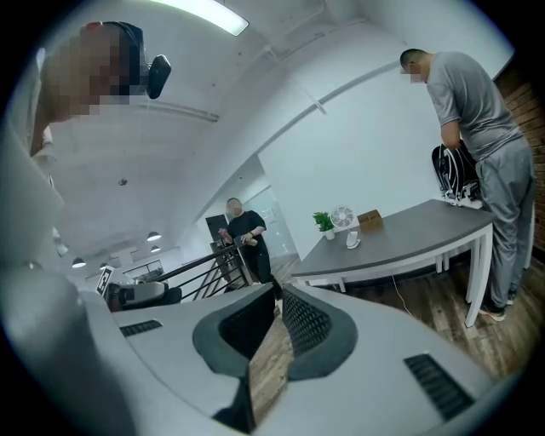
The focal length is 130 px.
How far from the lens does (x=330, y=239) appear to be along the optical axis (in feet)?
3.85

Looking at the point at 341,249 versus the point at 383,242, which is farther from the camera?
the point at 341,249

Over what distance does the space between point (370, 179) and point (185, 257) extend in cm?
727.3

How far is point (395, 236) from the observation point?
0.61 meters

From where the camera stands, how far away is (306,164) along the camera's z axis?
1.40 metres

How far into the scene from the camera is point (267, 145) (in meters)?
1.63

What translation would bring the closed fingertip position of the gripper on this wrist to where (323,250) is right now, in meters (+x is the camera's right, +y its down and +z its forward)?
(0.383, 0.195, 0.875)

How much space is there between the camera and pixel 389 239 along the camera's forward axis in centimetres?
61.3

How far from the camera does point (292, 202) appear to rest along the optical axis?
1595 millimetres

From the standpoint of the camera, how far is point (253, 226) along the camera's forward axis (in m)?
1.71

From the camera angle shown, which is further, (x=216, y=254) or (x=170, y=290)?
(x=216, y=254)

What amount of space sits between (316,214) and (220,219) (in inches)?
183.67

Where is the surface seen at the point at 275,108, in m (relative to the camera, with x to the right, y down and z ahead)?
(-0.009, -1.473, 1.392)

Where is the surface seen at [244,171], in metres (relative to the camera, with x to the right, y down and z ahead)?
(-0.559, -0.861, 2.183)

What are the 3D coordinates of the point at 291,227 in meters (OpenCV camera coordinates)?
(0.204, 0.106, 1.678)

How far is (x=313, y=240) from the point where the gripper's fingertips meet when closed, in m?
1.51

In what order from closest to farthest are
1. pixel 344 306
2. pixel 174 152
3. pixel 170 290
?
pixel 344 306
pixel 170 290
pixel 174 152

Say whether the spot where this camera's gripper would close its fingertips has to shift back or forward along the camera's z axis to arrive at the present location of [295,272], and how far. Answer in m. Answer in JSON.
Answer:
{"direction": "forward", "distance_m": 0.688}

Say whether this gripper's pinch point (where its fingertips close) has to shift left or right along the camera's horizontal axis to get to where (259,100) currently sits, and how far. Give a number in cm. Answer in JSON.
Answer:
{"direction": "left", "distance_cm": 24.3}

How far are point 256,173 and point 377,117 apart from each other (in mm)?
3750

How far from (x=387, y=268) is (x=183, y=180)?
481.1cm

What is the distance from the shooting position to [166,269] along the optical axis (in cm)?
470.5

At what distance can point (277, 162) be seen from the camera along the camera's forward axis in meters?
1.60

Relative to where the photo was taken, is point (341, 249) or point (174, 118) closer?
point (341, 249)

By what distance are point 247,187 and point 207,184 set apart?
2.06 metres

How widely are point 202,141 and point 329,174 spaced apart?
2944 mm

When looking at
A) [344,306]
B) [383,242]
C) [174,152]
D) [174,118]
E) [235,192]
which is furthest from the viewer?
[235,192]
